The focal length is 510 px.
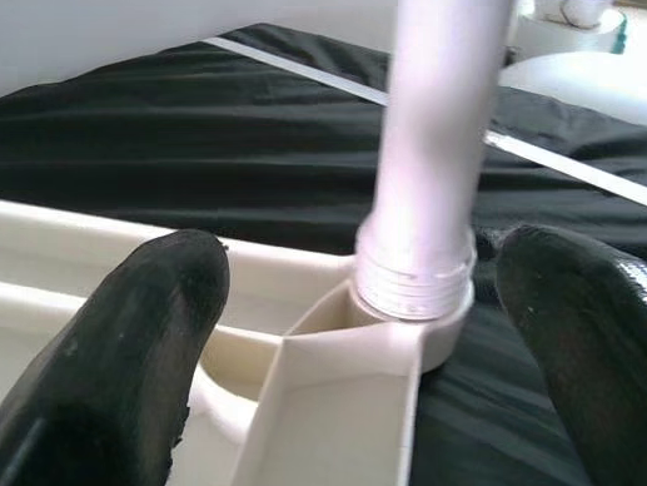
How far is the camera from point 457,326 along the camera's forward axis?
224 mm

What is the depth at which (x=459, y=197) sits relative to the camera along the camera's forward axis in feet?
0.647

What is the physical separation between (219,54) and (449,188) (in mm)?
467

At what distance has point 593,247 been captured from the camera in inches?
3.05

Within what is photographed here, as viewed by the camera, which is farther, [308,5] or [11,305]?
[308,5]

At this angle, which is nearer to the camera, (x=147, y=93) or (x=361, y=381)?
(x=361, y=381)

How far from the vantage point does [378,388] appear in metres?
0.218

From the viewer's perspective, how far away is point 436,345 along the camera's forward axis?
8.89 inches

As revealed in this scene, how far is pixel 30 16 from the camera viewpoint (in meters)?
0.476

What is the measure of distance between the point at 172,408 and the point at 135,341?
17 mm

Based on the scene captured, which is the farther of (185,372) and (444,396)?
(444,396)

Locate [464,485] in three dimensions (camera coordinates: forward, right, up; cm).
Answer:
(19.7, 5.4, -9.3)

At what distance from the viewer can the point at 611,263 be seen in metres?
0.072

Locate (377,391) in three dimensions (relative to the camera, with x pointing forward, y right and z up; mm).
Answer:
(218, 23, -63)

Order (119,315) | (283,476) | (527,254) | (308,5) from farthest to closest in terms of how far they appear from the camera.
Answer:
(308,5) → (283,476) → (527,254) → (119,315)

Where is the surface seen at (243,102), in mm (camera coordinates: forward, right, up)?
(472, -75, 133)

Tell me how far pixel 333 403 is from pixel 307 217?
0.142 m

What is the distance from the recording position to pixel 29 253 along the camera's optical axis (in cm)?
25.4

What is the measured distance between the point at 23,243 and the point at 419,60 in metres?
0.215

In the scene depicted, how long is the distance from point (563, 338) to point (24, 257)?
25.6cm

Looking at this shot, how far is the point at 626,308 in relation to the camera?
0.217 feet

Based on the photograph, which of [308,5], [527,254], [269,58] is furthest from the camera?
[308,5]

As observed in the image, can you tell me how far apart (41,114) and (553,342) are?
1.560ft
